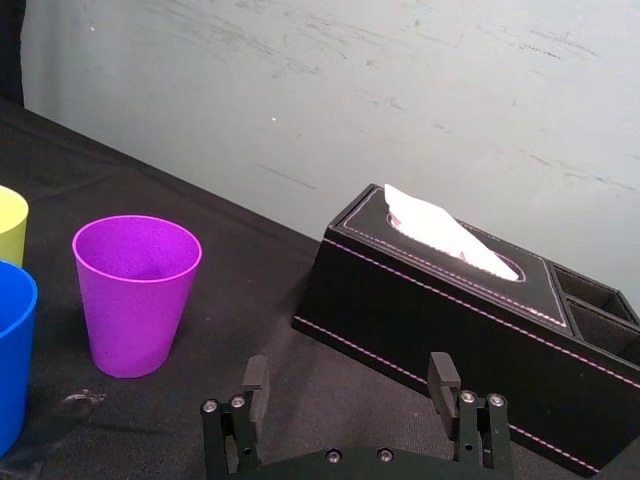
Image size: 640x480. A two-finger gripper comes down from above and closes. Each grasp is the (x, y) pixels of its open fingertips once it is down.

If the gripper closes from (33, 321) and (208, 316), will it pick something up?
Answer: No

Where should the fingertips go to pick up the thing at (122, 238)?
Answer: [[49, 285], [212, 290]]

